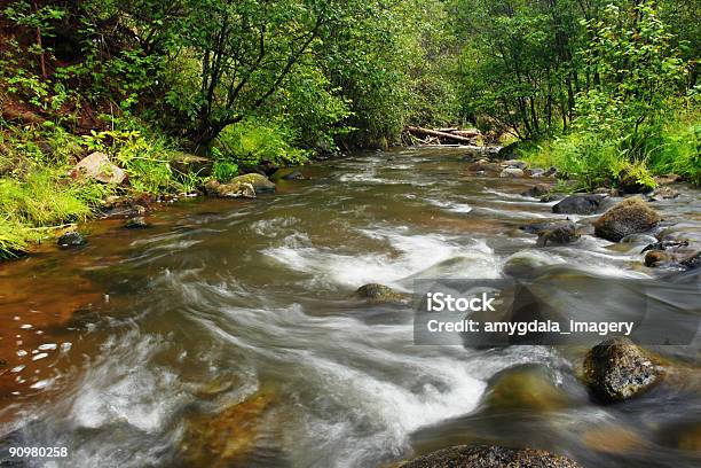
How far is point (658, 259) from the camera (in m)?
5.03
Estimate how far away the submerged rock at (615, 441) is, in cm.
249.2
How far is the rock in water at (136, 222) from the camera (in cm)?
719.9
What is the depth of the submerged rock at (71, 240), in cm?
615.2
